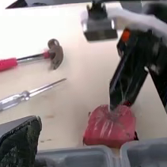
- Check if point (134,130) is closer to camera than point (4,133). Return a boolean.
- False
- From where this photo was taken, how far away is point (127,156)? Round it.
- Around 31 centimeters.
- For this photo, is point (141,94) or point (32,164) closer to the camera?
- Point (32,164).
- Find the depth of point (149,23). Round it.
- Around 33 centimeters.
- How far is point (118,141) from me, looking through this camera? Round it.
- Around 34 centimeters.
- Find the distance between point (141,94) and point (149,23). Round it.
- Around 11 centimeters.
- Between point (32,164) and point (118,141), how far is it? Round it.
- Around 25 centimeters.
